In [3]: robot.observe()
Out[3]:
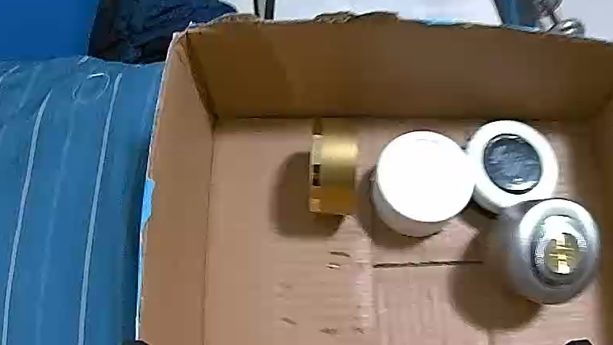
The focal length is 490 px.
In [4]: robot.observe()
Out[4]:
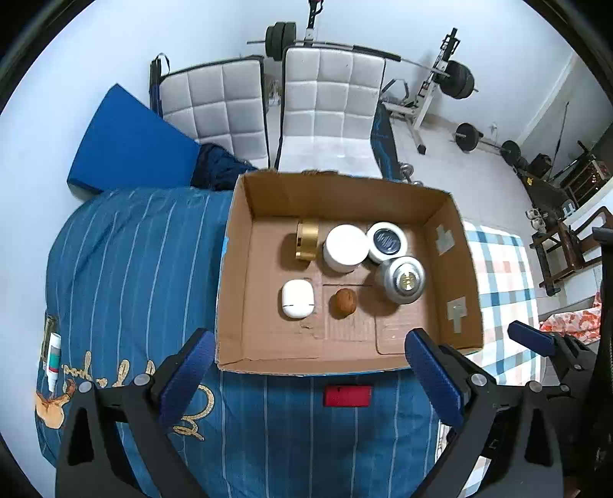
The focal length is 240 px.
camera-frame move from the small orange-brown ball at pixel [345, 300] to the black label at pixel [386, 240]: 75 mm right, 91 mm up and 38 mm forward
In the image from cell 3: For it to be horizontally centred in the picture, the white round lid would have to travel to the left.
